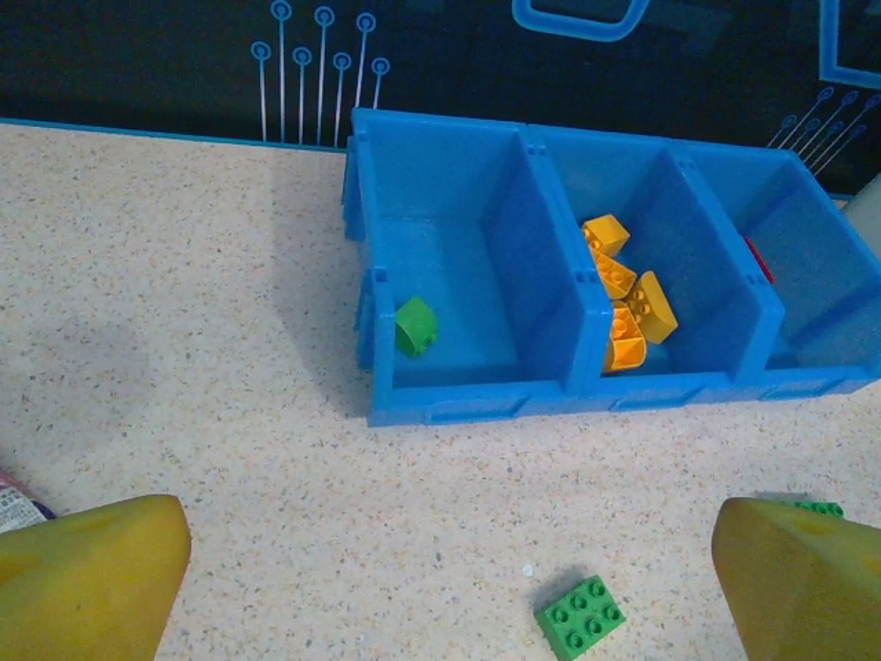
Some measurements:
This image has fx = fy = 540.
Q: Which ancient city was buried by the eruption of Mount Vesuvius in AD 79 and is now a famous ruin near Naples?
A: Pompeii
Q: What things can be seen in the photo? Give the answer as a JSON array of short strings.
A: ["blue bin with three compartments", "green toy bricks", "yellow-orange toy bricks", "red object partly hidden in the bin", "partly visible item with a white label", "speckled light tabletop", "dark panel with blue line designs", "yellow gripper fingers"]
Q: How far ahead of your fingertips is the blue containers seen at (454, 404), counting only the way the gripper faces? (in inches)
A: Roughly 9.5 inches.
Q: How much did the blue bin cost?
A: The photo doesn't show what the blue bin cost, so I can't tell.
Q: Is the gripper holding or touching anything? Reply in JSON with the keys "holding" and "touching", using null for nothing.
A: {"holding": null, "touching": null}
